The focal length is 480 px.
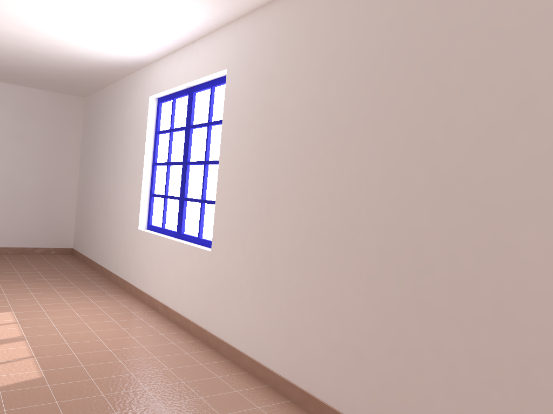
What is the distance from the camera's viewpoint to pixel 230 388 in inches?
114

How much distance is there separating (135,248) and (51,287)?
99 centimetres

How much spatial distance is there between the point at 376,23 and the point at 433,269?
1.27 metres

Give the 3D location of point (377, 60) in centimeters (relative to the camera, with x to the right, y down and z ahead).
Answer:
(51, -74, 241)

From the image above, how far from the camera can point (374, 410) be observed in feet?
7.48

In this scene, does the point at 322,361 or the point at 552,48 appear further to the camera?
the point at 322,361

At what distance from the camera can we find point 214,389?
9.36 ft

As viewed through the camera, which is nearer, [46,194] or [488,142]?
[488,142]

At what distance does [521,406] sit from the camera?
172 cm

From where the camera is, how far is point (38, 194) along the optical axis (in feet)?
23.9

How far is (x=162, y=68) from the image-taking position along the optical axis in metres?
4.86

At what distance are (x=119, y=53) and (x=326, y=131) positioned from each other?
10.1 feet

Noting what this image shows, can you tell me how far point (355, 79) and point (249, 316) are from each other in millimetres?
1695

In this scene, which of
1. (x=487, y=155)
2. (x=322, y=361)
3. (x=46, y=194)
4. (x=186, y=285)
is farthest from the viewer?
(x=46, y=194)

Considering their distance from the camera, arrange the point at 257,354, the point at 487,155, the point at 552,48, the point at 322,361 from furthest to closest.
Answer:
the point at 257,354, the point at 322,361, the point at 487,155, the point at 552,48

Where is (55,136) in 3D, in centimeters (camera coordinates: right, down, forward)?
(-340, -109, 738)

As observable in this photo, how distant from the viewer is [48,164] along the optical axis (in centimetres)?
735

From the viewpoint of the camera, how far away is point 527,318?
1.72 meters

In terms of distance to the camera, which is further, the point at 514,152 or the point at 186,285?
the point at 186,285

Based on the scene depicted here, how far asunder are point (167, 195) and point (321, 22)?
265 cm

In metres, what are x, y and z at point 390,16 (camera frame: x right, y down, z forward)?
(0.56, -0.94, 2.36)

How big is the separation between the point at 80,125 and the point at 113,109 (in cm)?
167

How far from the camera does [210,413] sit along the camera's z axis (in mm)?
2534
